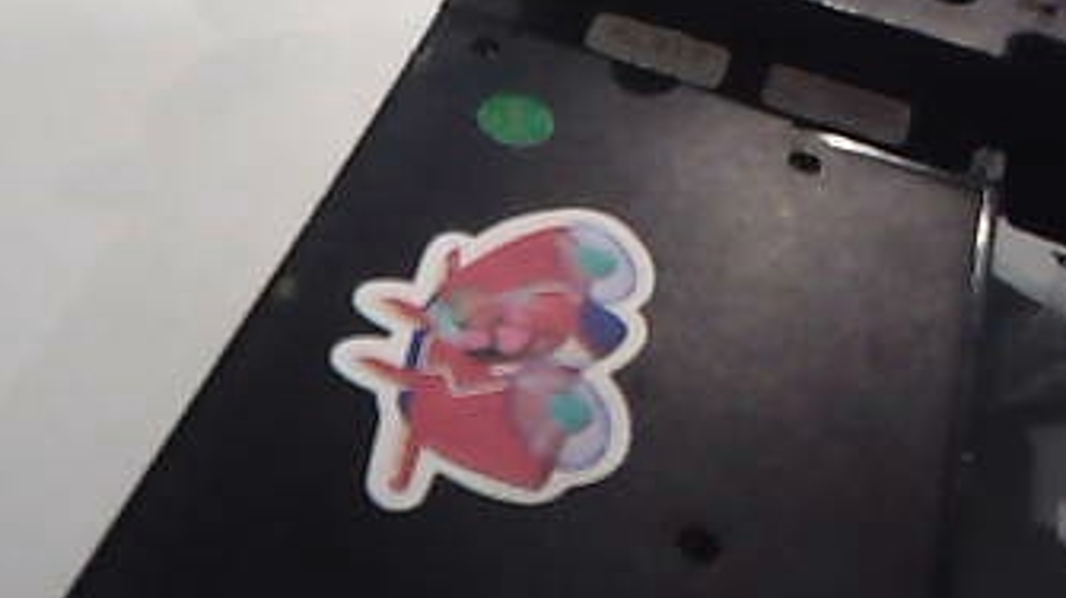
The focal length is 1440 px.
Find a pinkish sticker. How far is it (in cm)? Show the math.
Location: (517, 319)
Endpoints: (335, 366), (637, 352)
Span in pixels = √((637 - 335)² + (366 - 352)²) = 302 px
True span ≈ 3.7 cm
Distance = focal length × true span / span in pixels = 1440 × 3.7 / 302 = 17.6 cm
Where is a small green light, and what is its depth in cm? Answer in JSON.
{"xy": [510, 119], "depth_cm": 19.6}
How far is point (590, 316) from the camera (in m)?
0.173
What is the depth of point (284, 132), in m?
0.224
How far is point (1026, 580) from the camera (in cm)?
20.3
